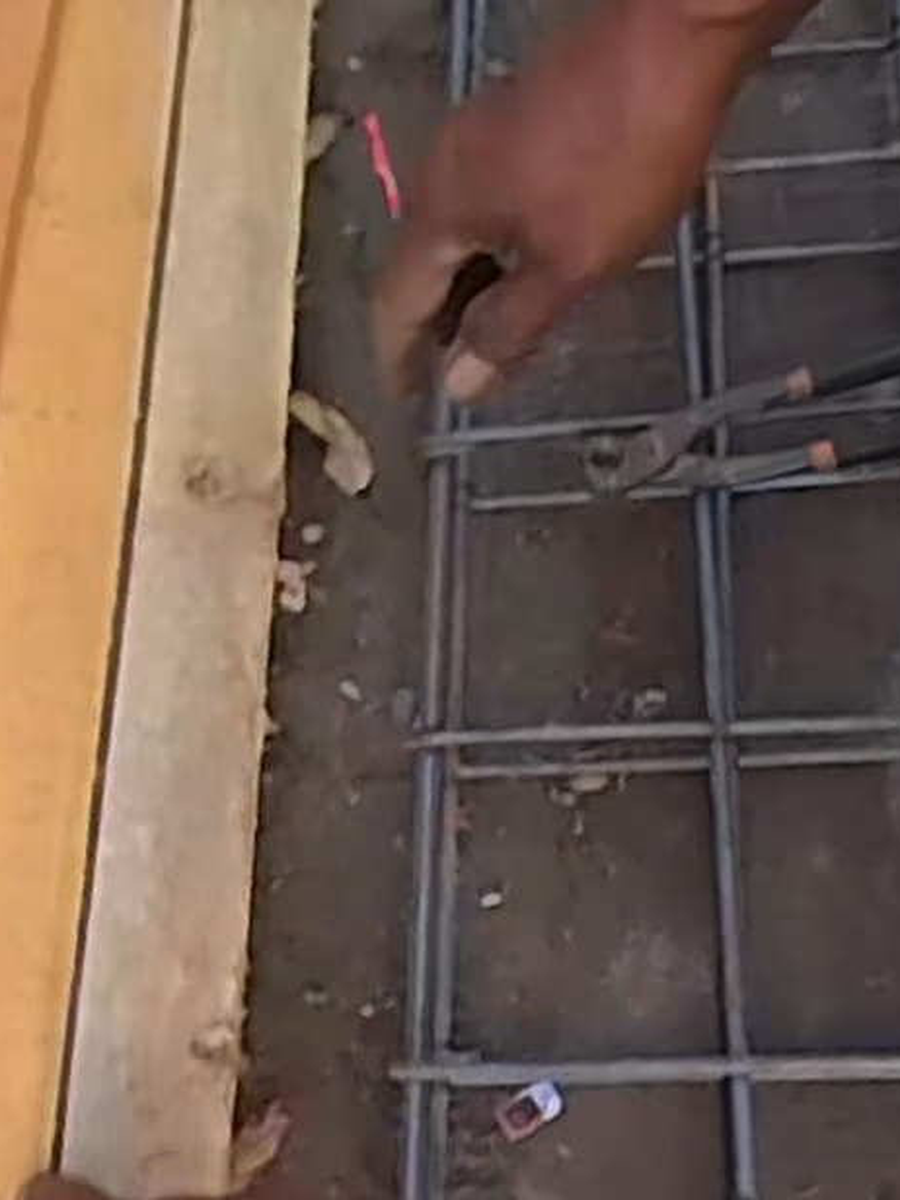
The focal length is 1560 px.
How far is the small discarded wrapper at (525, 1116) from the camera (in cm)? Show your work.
Edges: (498, 1131), (561, 1089)
True span ≈ 3.1 cm
Apparent span = √((561 − 498)² + (1131 − 1089)²) = 76 px
Distance = focal length × true span / apparent span = 1560 × 3.1 / 76 = 63.6 cm
